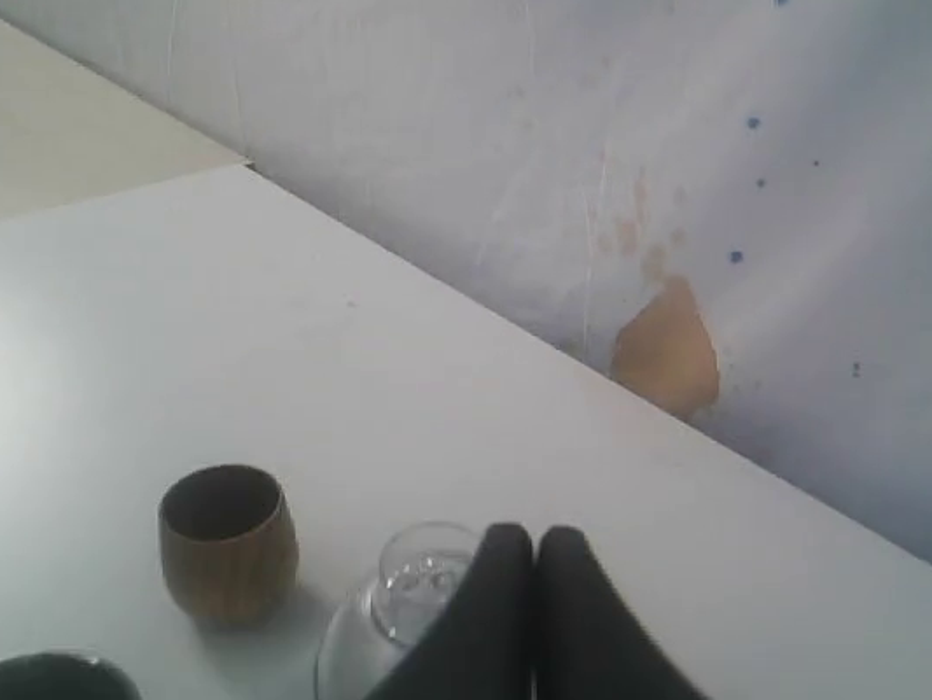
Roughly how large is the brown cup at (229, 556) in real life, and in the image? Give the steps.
Actual size: about 8.8 cm
Endpoints: (229, 466), (229, 623)
Size in pixels = 623 - 466 = 157 px
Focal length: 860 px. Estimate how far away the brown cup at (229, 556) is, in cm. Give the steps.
Distance = focal length * actual size / size in pixels = 860 * 8.8 / 157 = 48.2 cm
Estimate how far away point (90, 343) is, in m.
0.74
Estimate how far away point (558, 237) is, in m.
0.76
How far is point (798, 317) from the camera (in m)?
0.64
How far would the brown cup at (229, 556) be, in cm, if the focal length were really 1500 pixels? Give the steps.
Distance = focal length * actual size / size in pixels = 1500 * 8.8 / 157 = 84.1 cm
